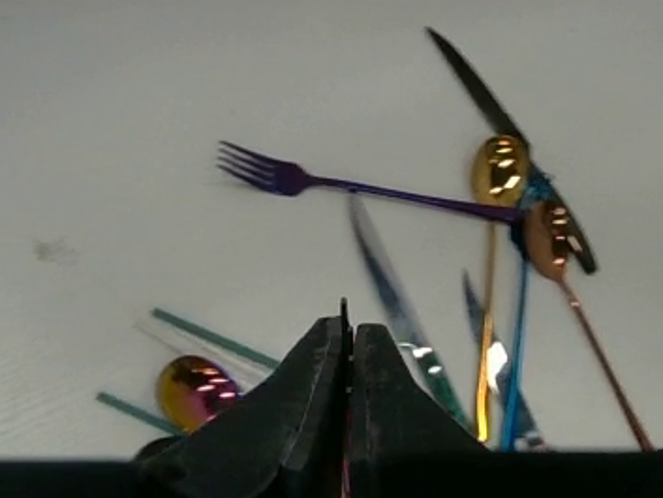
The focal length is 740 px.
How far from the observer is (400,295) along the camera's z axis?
1.488 ft

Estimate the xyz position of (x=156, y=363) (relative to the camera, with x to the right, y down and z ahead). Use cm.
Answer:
(-9.3, 6.1, 39.8)

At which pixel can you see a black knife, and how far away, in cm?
(472, 94), 52.9 cm

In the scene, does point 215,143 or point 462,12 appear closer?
point 215,143

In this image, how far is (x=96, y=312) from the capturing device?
40.0cm

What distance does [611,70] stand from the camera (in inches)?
23.01

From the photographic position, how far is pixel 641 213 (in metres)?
0.537

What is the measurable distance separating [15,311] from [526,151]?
0.336 metres

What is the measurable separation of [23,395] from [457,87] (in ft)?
1.139

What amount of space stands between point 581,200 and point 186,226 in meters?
0.282

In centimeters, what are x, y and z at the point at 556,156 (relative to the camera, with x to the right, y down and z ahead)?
(16.7, -6.8, 53.3)

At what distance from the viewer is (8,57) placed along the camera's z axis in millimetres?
439

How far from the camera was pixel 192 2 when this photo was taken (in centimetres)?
49.1

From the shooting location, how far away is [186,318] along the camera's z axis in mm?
412

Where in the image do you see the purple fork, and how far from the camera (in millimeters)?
[271,173], 458 millimeters

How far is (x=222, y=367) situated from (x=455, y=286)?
0.157m

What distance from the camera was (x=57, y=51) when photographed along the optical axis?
17.72 inches

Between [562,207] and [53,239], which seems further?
[562,207]
